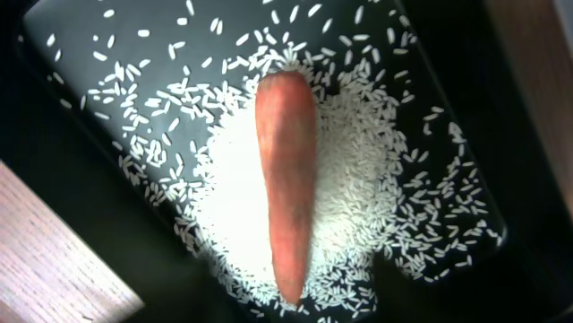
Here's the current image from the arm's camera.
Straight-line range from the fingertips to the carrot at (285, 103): 70 millimeters.
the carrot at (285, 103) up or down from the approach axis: Up.
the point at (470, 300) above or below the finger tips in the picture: Below.
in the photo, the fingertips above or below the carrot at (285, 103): Below.
